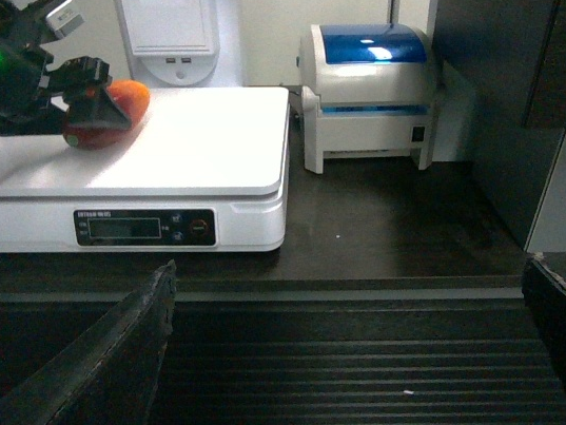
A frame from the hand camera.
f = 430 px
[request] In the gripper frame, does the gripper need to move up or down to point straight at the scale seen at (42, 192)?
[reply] It's down.
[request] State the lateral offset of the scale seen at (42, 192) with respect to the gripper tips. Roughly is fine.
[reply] Approximately 25 cm to the left.
